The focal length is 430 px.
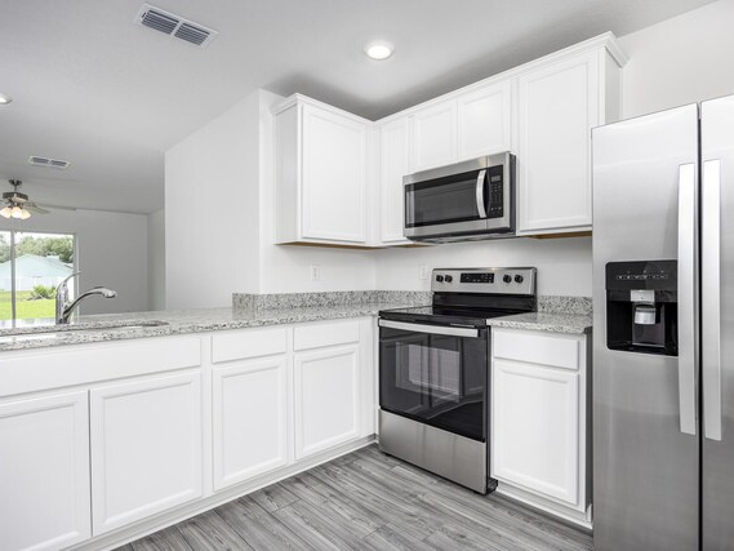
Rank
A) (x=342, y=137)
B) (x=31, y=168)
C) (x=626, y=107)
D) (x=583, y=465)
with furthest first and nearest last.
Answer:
(x=31, y=168) → (x=342, y=137) → (x=626, y=107) → (x=583, y=465)

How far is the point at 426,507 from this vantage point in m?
2.09

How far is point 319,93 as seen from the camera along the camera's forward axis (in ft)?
9.84

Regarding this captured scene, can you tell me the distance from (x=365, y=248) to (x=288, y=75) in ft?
4.15

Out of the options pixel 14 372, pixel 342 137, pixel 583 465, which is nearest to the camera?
pixel 14 372

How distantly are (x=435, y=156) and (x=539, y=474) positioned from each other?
1.86 m

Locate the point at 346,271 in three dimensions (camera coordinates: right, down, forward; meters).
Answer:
(-0.16, -0.03, 3.41)

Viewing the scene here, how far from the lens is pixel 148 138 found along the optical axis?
12.7ft

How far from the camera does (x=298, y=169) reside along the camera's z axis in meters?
2.70

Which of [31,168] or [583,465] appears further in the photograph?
[31,168]

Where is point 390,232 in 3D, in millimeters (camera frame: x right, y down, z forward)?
(165, -297, 2986)

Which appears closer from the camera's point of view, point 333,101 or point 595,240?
point 595,240

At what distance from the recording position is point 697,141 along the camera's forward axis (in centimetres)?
143

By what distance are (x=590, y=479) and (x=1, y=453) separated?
2.32 metres

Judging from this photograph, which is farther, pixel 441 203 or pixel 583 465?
pixel 441 203

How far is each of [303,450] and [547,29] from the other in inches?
103

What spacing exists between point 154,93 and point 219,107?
1.43ft

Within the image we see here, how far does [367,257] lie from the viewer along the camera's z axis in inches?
141

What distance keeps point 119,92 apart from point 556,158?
2.83 meters

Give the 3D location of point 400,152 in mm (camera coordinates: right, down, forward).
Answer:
(231, -836, 2912)

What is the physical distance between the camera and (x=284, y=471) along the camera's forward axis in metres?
2.39

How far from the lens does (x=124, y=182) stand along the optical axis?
5616mm

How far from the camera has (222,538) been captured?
1881mm
